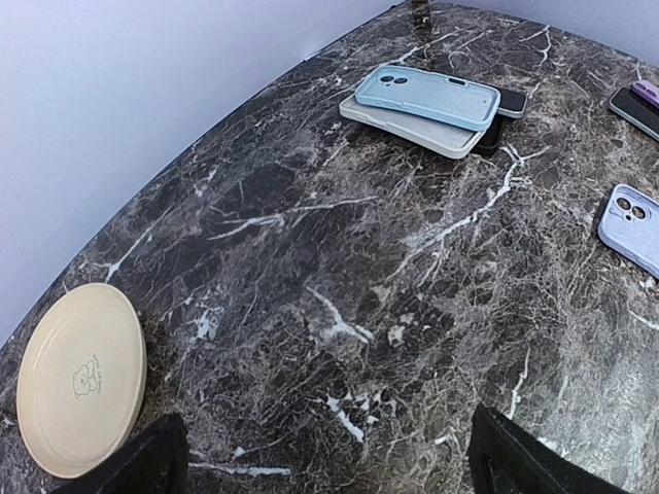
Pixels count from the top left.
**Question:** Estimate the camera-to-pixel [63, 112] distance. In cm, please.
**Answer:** Close to 32.7 cm.

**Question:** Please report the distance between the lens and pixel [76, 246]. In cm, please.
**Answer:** Looks like 41.5 cm.

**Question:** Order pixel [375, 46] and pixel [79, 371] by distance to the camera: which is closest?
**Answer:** Looks like pixel [79, 371].

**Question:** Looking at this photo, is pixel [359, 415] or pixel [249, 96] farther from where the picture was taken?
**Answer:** I think pixel [249, 96].

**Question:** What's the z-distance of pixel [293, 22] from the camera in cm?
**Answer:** Estimated at 49.6 cm.

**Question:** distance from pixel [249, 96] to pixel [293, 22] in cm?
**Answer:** Close to 14.8 cm.

